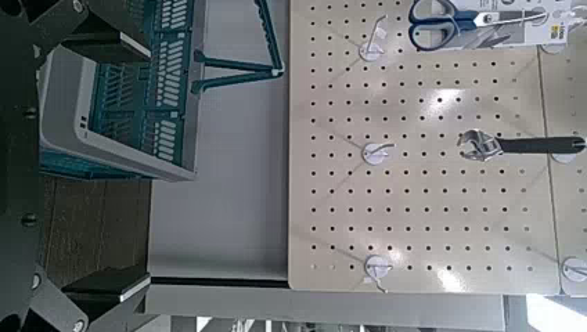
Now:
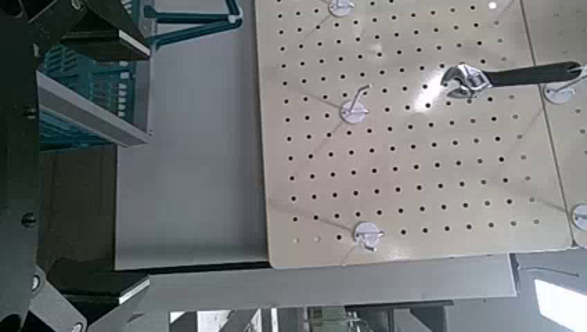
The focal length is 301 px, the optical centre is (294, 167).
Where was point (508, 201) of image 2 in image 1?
[507, 248]
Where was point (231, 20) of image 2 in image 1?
[274, 73]
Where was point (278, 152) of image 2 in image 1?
[303, 185]
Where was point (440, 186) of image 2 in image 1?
[447, 229]
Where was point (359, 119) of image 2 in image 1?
[378, 161]
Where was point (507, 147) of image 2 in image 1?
[511, 199]
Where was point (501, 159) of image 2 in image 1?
[505, 210]
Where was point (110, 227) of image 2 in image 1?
[144, 236]
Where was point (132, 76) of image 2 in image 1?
[181, 116]
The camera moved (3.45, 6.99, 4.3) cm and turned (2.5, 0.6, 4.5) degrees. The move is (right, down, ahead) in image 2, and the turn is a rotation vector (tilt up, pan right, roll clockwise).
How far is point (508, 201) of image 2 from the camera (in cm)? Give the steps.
In image 1: (507, 248)
Lens distortion: small
With the camera's turn undone = (507, 248) rotated by (-2.5, -0.6, -4.5) degrees = (511, 245)
Shift in y = 245 - 201 = 44 px
Pixels from centre = 245 - 167 = 78 px
Depth = (focal length * move down - pixels from centre * move ahead) / shift = (301 * 6.99 - 78 * 4.3) / 44 = (2103.99 - 335.4) / 44 = 1768.59 / 44 = 40.2 cm
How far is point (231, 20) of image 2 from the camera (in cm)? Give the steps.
In image 1: (274, 73)
Lens distortion: small
With the camera's turn undone = (274, 73) rotated by (-2.5, -0.6, -4.5) degrees = (264, 89)
Shift in y = 89 - 20 = 69 px
Pixels from centre = 89 - 167 = -78 px
Depth = (focal length * move down - pixels from centre * move ahead) / shift = (301 * 6.99 - (-78) * 4.3) / 69 = (2103.99 - (-335.4)) / 69 = 2439.39 / 69 = 35.4 cm
